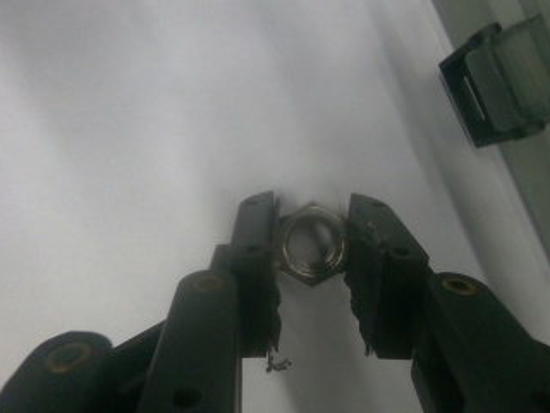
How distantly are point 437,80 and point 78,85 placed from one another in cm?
10.6

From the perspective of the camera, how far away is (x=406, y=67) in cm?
11.0

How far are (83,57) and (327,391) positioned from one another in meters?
0.122

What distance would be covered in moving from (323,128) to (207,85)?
36 mm

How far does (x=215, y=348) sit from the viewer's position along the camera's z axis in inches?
2.02

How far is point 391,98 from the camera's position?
0.362 ft

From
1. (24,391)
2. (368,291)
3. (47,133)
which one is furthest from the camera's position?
(47,133)

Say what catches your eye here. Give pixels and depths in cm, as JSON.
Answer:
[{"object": "black latch", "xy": [488, 86], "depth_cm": 8.7}]

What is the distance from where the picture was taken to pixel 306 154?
0.361 feet

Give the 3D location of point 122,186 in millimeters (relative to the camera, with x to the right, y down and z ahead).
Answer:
(-44, -6, 109)

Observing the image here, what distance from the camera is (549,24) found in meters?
0.074

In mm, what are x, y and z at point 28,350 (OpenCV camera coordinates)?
(-73, 42, 109)

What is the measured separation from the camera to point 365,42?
0.110 metres

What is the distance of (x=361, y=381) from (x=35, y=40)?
0.139 metres

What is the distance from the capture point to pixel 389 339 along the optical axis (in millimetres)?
68

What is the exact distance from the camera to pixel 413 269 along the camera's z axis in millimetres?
63

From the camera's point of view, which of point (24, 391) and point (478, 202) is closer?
point (24, 391)

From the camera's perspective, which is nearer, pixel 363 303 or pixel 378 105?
pixel 363 303
